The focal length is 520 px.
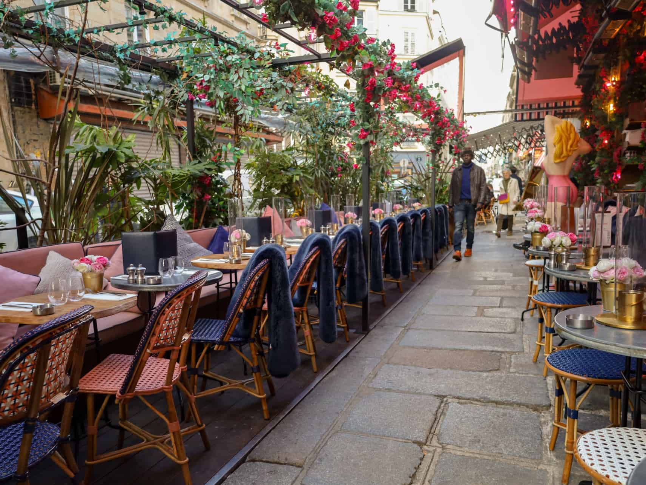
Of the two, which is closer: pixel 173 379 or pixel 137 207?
pixel 173 379

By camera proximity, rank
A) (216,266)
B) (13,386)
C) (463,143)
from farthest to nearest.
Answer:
(463,143) > (216,266) > (13,386)

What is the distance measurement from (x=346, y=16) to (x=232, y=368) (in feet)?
8.30

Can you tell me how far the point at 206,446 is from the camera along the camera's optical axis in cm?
234

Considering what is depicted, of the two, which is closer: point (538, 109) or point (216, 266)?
point (216, 266)

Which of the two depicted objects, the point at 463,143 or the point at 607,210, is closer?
the point at 607,210

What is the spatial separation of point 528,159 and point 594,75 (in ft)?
65.4

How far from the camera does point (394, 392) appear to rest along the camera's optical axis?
295cm

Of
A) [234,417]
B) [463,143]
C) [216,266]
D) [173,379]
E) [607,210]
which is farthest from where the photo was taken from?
[463,143]

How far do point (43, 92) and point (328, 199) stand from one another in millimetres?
5828

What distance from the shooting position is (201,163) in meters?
5.66

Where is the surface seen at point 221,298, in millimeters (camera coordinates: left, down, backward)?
(866, 476, -4380)

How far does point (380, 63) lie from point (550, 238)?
1896 mm

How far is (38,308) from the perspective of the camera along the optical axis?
2.21 m

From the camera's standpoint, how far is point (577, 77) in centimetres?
854

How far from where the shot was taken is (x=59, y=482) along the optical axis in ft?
6.85

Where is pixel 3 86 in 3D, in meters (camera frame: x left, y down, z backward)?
(5.61, -2.73, -8.97)

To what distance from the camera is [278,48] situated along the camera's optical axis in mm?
5473

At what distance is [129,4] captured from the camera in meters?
4.25

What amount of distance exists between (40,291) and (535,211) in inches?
150

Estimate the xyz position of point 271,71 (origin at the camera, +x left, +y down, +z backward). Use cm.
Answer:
(58, -191, -574)

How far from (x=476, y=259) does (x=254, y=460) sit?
6.63 meters

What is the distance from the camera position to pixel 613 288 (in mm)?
1910
